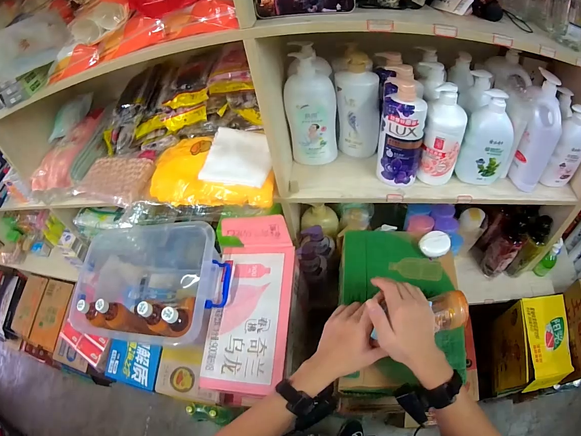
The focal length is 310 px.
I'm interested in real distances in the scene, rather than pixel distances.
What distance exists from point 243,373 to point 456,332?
15.35 inches

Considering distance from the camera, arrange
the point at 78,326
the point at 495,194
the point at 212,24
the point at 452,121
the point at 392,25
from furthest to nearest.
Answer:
the point at 78,326 > the point at 495,194 > the point at 452,121 > the point at 212,24 > the point at 392,25

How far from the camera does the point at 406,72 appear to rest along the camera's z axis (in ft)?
1.774

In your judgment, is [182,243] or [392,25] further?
[182,243]

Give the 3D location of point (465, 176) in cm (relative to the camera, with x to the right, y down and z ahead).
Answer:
(40.0, -9.4, 62.7)

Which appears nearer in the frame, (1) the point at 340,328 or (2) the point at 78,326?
(1) the point at 340,328

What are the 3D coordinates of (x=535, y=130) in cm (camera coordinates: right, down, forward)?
(55.0, -19.4, 51.5)

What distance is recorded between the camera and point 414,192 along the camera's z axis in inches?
25.39

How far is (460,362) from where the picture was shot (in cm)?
44.0

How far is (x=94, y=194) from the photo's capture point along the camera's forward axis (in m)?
0.727

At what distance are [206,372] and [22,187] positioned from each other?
86.8cm

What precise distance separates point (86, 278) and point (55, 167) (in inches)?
12.92

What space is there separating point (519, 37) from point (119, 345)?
1187mm

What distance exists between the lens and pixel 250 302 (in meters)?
0.604

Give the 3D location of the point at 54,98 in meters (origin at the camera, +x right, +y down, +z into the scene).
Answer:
(-0.712, -0.366, 0.692)

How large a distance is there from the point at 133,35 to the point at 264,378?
25.39 inches

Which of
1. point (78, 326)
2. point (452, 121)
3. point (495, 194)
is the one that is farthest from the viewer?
point (78, 326)

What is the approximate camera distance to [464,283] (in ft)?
2.924

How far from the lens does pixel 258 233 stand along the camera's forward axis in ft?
2.134

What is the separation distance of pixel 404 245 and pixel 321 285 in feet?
0.908

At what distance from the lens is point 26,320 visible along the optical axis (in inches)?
35.50

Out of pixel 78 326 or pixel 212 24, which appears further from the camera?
pixel 78 326

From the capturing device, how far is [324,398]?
422 mm
